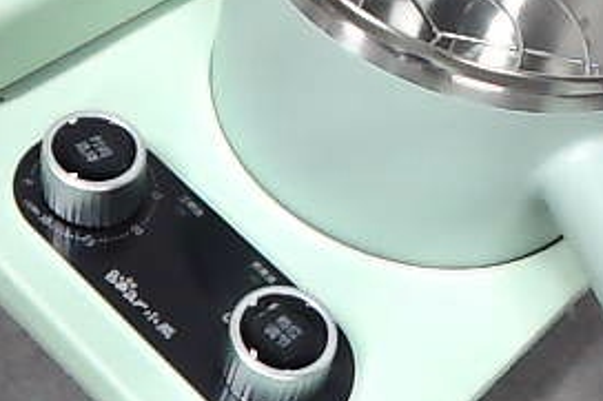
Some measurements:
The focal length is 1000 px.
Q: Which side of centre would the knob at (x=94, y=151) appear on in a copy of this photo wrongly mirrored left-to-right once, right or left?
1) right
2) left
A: 1
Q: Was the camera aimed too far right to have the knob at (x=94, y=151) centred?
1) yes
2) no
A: 1
